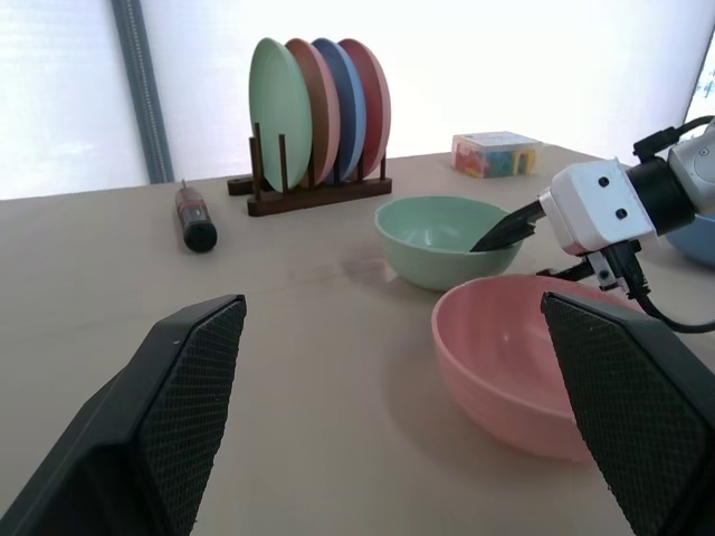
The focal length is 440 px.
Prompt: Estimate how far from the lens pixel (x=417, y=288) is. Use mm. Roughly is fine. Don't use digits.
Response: Four hundred ten millimetres

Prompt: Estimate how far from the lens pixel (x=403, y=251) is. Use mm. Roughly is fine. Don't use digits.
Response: Three hundred seventy-five millimetres

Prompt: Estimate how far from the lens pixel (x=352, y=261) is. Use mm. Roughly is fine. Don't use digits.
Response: Four hundred sixty-seven millimetres

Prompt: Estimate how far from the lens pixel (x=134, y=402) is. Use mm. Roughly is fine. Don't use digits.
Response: Sixty-one millimetres

